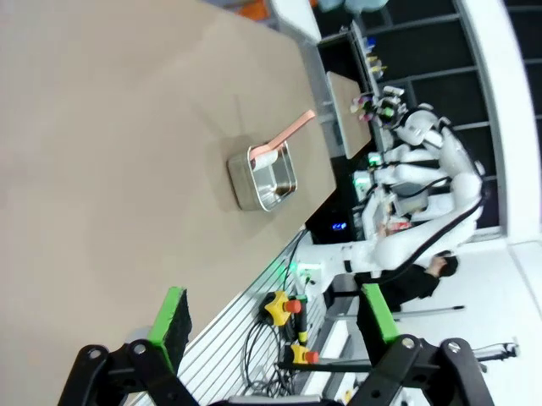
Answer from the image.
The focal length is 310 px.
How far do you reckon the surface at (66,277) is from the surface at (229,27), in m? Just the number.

0.630

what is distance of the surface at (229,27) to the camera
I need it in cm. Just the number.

63.9

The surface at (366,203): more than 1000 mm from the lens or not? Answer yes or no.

Yes.

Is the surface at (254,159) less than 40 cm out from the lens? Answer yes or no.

No.

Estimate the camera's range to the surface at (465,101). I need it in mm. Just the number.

3797

